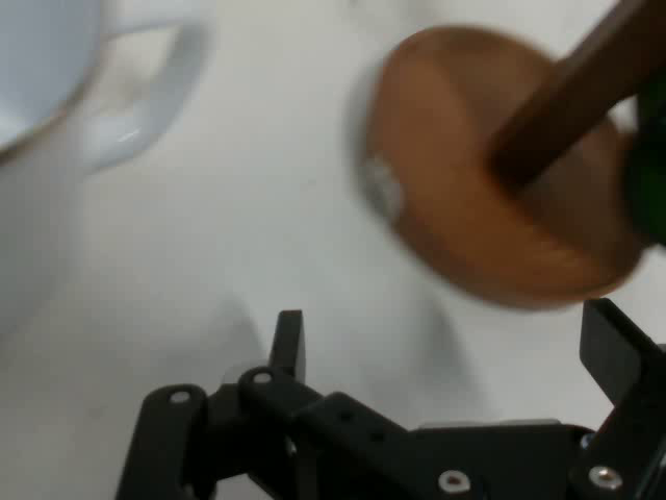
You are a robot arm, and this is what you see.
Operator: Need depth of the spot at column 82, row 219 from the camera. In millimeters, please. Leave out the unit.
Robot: 220
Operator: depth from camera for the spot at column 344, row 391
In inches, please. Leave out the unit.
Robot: 8.8
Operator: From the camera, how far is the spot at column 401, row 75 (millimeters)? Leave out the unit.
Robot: 295
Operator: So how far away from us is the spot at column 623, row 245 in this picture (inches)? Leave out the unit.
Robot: 11.2
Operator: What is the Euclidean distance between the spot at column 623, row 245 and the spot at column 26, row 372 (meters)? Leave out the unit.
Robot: 0.244
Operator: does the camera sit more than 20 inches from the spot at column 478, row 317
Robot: nope
